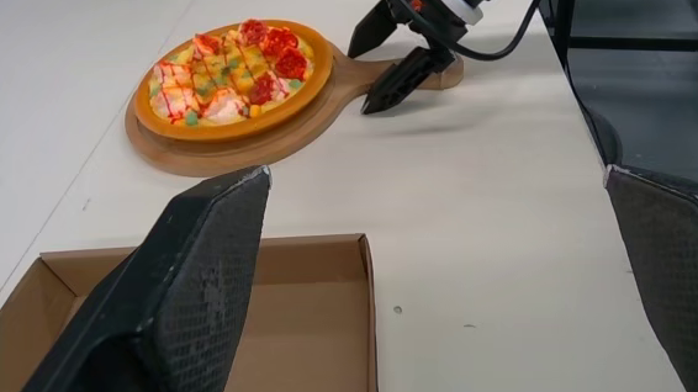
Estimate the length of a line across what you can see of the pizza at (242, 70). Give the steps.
True size ≈ 14.3 cm
Endpoints: (149, 99), (312, 50)
Apparent size = √((312 - 149)² + (99 - 50)²) = 170 px
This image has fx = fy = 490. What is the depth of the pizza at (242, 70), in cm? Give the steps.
Depth = focal length · true size / apparent size = 490 · 14.3 / 170 = 41.2 cm
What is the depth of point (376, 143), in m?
0.37
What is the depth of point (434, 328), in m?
0.26
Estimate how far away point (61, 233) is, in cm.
33.9
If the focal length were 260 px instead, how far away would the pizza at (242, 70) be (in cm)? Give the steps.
Depth = focal length · true size / apparent size = 260 · 14.3 / 170 = 21.9 cm
